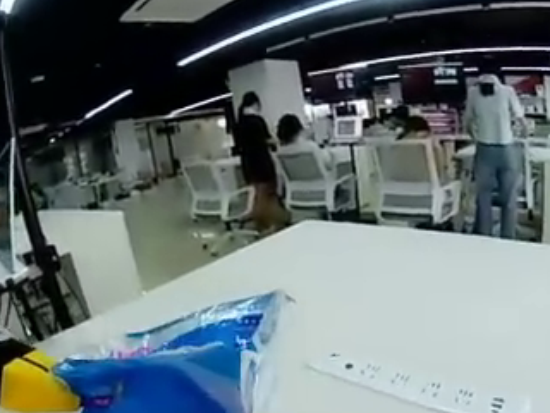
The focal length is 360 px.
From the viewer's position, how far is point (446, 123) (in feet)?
9.496

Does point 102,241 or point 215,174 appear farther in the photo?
point 215,174

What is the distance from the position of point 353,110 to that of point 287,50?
273.2cm

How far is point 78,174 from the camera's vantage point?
5080 mm

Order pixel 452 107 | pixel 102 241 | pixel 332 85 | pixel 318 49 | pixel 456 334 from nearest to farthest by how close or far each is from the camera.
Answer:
pixel 456 334
pixel 102 241
pixel 452 107
pixel 332 85
pixel 318 49

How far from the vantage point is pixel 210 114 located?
18.962 ft

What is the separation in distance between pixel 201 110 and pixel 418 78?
3748 mm

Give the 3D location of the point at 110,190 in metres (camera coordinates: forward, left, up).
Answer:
(5.265, 2.535, 0.316)

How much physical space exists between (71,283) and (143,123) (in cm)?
415.9

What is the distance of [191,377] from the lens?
13.2cm

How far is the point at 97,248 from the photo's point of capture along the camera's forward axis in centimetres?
193.7

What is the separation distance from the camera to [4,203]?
1.863 ft

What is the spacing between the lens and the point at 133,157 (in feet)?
17.924

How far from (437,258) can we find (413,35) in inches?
213.94

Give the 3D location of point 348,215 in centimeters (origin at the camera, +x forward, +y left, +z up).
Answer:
(327.4, -66.6, -7.6)

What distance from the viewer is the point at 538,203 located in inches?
90.94

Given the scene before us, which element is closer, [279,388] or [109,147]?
[279,388]

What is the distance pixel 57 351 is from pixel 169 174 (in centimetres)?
527.6

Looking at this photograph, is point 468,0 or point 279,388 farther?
point 468,0

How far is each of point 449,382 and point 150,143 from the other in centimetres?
564.9

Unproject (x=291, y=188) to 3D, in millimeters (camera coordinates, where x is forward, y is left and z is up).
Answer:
(3120, -141, 157)

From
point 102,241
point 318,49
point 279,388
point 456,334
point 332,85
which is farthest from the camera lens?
point 318,49

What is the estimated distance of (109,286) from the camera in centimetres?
197.9
